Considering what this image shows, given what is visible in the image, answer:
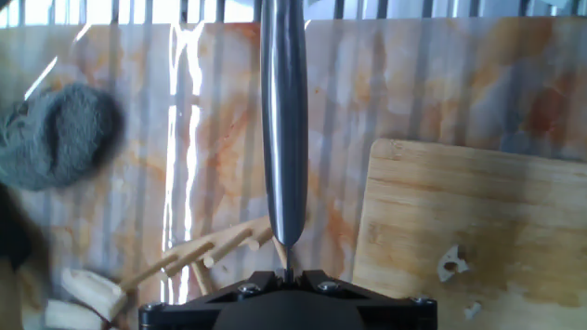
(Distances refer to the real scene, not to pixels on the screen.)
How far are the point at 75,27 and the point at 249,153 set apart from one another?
19.7 cm

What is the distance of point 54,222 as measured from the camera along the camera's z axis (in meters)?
0.415

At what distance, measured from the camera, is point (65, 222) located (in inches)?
16.26

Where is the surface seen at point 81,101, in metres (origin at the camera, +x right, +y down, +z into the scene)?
(-0.184, -0.055, 0.366)

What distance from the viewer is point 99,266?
0.412 metres

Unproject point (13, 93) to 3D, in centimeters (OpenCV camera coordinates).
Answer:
(-26.3, -6.7, 39.7)

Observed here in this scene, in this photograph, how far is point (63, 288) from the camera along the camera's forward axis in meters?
0.420

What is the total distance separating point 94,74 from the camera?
1.262 ft

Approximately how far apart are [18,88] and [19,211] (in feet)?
0.393

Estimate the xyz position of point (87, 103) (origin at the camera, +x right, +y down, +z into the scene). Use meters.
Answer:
(-0.178, -0.053, 0.366)

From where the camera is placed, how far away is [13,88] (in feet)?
1.300

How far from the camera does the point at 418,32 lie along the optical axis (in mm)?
302

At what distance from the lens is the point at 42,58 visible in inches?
15.32

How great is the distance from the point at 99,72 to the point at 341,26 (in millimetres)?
224

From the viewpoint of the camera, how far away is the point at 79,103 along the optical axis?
0.366 meters

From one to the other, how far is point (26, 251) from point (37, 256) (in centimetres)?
1.2

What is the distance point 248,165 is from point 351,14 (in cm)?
15.1
